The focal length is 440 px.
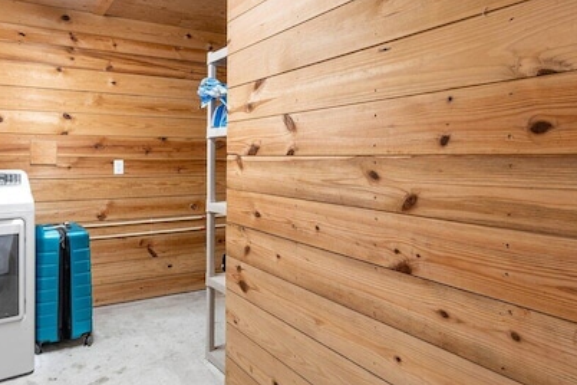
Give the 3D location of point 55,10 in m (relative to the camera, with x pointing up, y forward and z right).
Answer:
(1.37, 3.03, -1.76)

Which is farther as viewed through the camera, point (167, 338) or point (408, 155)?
point (167, 338)

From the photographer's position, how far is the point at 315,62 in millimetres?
1531

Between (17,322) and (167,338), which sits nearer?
(17,322)

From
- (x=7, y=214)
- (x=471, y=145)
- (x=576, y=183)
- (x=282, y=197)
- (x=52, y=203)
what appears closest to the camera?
(x=576, y=183)

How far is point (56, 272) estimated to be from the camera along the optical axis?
2512 millimetres

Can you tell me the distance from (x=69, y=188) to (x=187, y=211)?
1.00 m

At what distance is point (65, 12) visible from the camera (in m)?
3.07

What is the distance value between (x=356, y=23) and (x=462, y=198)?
0.63 metres

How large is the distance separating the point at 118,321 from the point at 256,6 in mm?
2385

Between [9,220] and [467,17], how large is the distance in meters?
2.25

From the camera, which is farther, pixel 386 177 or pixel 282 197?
pixel 282 197

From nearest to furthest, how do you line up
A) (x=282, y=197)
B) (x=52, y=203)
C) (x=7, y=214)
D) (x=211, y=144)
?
(x=282, y=197) < (x=7, y=214) < (x=211, y=144) < (x=52, y=203)

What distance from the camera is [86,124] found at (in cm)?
322

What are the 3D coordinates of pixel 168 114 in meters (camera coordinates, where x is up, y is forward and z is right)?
(0.67, 3.62, -1.04)

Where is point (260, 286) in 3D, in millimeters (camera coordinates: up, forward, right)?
(-399, 1889, -128)

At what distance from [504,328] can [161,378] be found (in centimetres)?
184

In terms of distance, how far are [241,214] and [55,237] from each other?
1.31 m

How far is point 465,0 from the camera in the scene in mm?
1077

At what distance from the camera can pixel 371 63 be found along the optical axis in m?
1.33

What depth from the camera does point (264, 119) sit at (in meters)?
1.82

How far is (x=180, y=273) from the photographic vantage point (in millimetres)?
3759

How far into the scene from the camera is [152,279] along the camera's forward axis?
3610 mm
